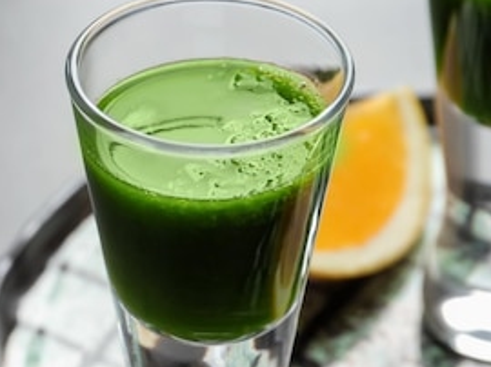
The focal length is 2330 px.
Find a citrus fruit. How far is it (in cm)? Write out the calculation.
Location: (375, 188)
Edge pixels: (346, 278), (404, 88)
Size in the image = sqrt((404 - 346)^2 + (278 - 88)^2) = 199 px
True size: about 4.2 cm
Distance = focal length * true size / size in the image = 2330 * 4.2 / 199 = 49.2 cm
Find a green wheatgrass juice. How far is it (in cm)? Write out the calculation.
Location: (208, 204)
Edge pixels: (197, 338), (219, 59)
Size in the image = sqrt((219 - 197)^2 + (338 - 59)^2) = 280 px
True size: about 4.8 cm
Distance = focal length * true size / size in the image = 2330 * 4.8 / 280 = 39.9 cm
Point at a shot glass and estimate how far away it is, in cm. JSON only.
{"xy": [208, 247], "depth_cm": 38.8}
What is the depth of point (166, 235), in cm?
38.8
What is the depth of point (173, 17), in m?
0.410
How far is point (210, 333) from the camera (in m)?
0.407
